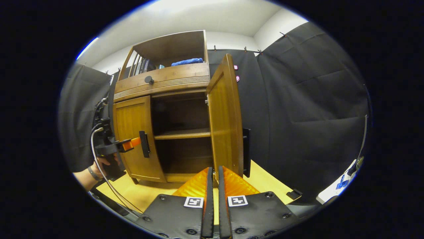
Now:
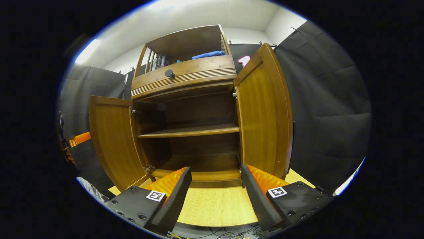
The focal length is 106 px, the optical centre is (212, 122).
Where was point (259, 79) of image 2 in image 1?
[221, 88]
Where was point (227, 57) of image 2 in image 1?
[203, 64]
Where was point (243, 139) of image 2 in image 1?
[213, 144]
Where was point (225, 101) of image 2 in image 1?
[202, 106]
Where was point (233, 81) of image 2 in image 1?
[206, 89]
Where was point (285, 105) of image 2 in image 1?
[235, 114]
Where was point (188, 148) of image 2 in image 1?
[166, 151]
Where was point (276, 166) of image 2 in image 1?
[233, 169]
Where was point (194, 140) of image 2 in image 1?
[172, 144]
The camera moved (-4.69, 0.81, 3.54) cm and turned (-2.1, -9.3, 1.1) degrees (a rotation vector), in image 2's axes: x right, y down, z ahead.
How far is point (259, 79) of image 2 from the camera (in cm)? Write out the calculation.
In image 1: (221, 88)
Lens distortion: too large to triangulate
Depth ≈ 21.2 cm
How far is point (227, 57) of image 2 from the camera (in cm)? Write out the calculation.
In image 1: (203, 64)
Lens distortion: too large to triangulate
Depth ≈ 42.1 cm
